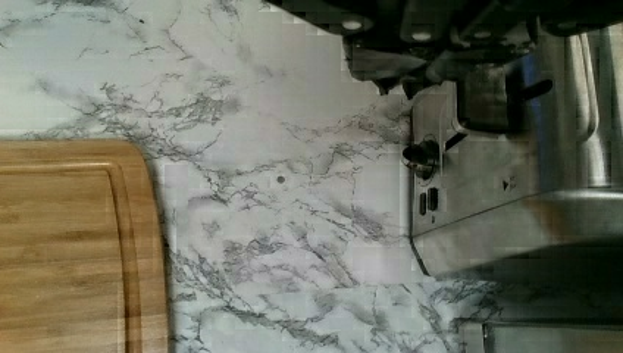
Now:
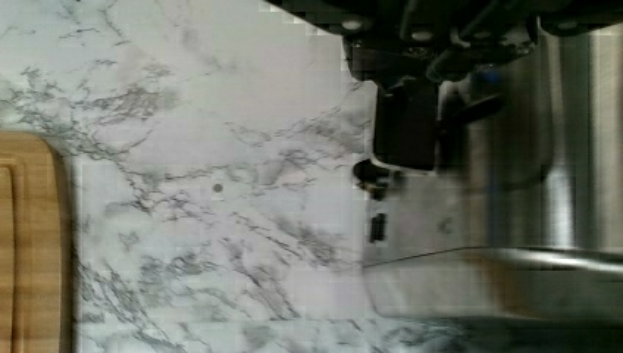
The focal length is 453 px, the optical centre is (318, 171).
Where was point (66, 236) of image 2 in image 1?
[159, 227]
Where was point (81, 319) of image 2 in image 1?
[176, 299]
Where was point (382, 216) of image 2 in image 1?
[435, 190]
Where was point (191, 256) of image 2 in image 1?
[265, 239]
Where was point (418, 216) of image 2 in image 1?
[476, 182]
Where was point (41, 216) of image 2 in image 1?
[140, 210]
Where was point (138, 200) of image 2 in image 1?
[216, 194]
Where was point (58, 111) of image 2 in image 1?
[136, 120]
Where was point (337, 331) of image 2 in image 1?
[391, 294]
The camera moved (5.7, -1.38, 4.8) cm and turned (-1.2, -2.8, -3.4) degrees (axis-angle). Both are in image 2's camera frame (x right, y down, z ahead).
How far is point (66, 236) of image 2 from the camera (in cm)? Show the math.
Same point in image 1: (159, 227)
Lens distortion: small
Corrected for the turn = (159, 227) rotated by (1.2, 2.8, 3.4) degrees = (181, 208)
Disparity in x = 181 - 66 = 115 px
Pixels from centre = 181 - 318 = -137 px
Depth = (focal length * move right - pixels from centre * move ahead) / disparity = (453 * 5.7 - (-137) * 4.8) / 115 = (2582.1 - (-657.6)) / 115 = 3239.7 / 115 = 28.2 cm
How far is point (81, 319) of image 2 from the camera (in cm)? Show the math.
Same point in image 1: (176, 299)
Lens distortion: small
Corrected for the turn = (176, 299) rotated by (1.2, 2.8, 3.4) degrees = (194, 279)
Disparity in x = 194 - 81 = 113 px
Pixels from centre = 194 - 318 = -124 px
Depth = (focal length * move right - pixels from centre * move ahead) / disparity = (453 * 5.7 - (-124) * 4.8) / 113 = (2582.1 - (-595.2)) / 113 = 3177.3 / 113 = 28.1 cm
